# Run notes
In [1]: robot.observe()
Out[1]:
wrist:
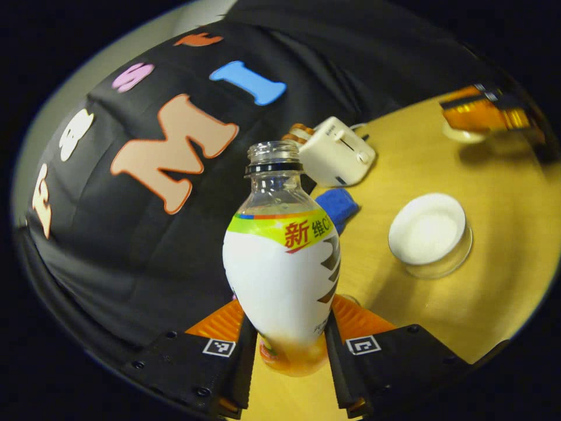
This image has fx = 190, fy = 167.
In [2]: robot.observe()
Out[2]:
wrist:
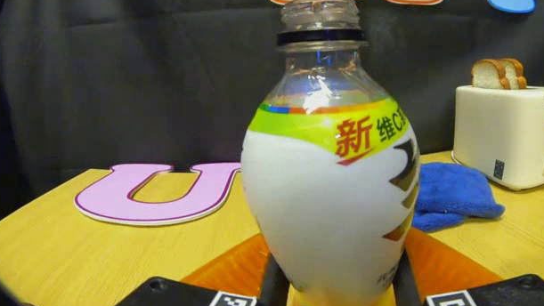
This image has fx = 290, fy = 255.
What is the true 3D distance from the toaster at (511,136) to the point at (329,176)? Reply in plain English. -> About 38.7 cm apart.
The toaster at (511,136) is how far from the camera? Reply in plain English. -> I'd say 29.5 cm.
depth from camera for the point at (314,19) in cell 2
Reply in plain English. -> Close to 7.6 cm.
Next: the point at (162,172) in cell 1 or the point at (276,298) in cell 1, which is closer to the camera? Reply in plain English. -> The closer one is the point at (276,298) in cell 1.
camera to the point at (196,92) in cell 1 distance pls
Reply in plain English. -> I'd say 47.0 cm.
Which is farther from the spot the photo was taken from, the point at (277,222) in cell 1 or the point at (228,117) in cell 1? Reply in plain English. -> The point at (228,117) in cell 1 is farther.
